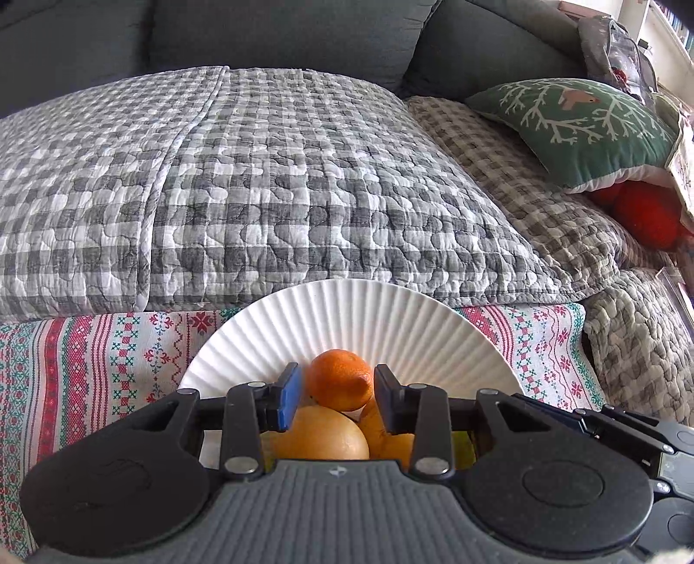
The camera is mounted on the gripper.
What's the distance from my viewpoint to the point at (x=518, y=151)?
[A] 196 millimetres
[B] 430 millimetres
B
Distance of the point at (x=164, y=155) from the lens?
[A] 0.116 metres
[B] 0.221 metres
B
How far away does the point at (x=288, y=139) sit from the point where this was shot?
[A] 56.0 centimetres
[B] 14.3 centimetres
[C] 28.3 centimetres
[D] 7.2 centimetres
C
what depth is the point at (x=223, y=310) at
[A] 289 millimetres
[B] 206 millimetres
B
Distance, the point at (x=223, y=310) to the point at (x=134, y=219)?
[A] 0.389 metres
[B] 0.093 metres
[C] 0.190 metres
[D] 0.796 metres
B
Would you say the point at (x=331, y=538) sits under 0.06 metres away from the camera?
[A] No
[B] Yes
B
